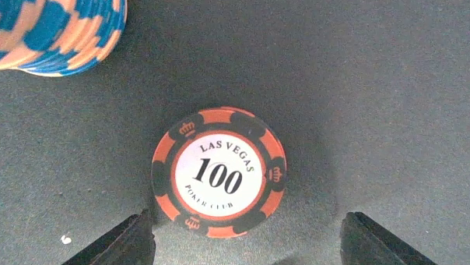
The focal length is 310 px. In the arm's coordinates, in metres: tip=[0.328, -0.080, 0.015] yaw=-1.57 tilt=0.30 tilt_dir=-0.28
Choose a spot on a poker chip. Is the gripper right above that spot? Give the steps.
Poker chip: pixel (220, 165)
Spot straight below the gripper: (247, 229)
Error right in the image ~ -0.007 m
Error up in the image ~ 0.022 m
Image right, in the arm's axes = (cos(yaw), sin(yaw)) = (cos(-1.57), sin(-1.57)) = (0.001, -1.000)
Image up, in the arm's axes = (-sin(yaw), cos(yaw)) = (1.000, 0.001)
Move = error right * image right + error up * image up = -0.007 * (0.001, -1.000) + 0.022 * (1.000, 0.001) = (0.022, 0.007) m
Goal = tip + move = (0.328, -0.080) + (0.022, 0.007) = (0.350, -0.073) m
Length of the move = sqrt(0.022**2 + 0.007**2) = 0.023 m
Lined up (within 0.02 m)? 0.023 >= 0.02, so no
